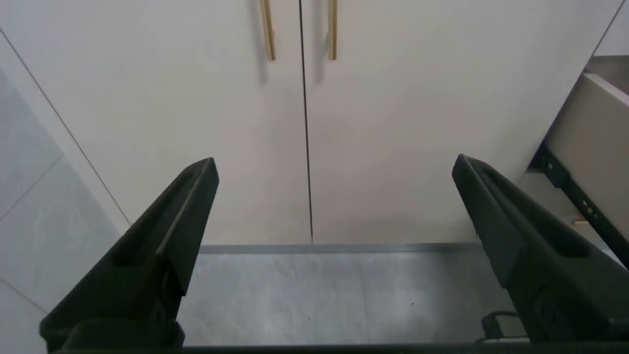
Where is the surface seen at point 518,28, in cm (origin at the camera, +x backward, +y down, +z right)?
(-38.9, -18.9, 25.4)

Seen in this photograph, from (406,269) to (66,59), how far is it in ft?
2.581

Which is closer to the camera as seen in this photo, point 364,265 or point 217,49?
point 217,49

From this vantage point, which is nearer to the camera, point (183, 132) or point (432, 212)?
point (183, 132)

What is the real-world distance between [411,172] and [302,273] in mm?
411

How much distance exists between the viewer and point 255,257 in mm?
858

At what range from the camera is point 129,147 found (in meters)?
0.533

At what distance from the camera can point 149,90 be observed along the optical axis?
45.5cm

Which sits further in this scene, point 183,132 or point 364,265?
point 364,265

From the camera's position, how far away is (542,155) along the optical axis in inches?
21.27

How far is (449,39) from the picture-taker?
0.400 m

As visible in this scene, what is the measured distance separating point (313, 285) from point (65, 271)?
509 millimetres

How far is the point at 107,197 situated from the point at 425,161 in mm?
605

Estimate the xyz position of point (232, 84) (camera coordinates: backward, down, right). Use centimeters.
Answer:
(-44.7, -13.6, -11.3)

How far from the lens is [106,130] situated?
50.7 cm

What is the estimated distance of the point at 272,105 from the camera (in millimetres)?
471

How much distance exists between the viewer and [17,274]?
1.578ft

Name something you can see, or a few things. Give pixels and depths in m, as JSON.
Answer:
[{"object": "closed cabinet doors", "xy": [393, 128], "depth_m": 0.498}]
